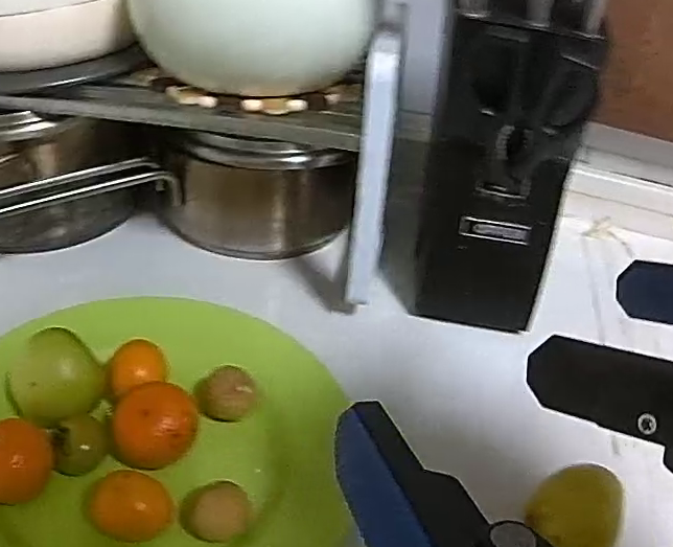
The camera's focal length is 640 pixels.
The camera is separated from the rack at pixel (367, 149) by 14 in.
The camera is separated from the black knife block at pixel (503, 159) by 14 in.
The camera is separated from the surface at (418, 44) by 21 in.
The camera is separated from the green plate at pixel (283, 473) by 12 in.
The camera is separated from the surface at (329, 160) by 17 in.
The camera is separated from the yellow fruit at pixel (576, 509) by 10 in.
